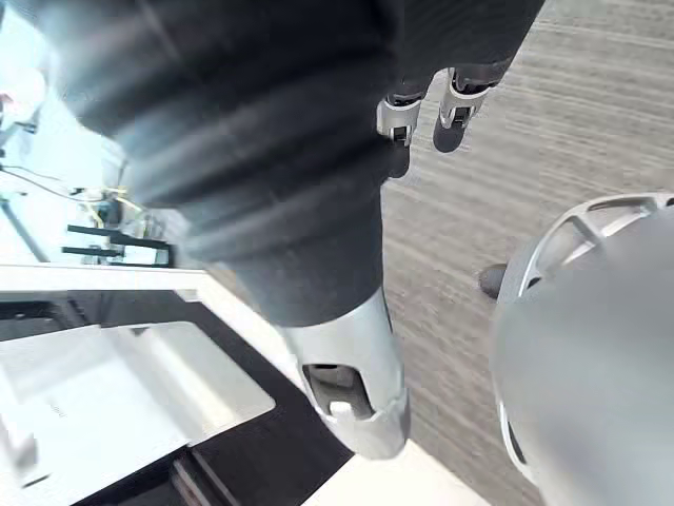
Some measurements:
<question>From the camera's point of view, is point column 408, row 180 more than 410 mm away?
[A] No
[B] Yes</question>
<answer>B</answer>
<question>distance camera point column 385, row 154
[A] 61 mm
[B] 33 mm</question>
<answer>A</answer>
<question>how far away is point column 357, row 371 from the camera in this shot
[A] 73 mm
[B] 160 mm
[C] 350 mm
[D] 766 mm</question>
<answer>A</answer>
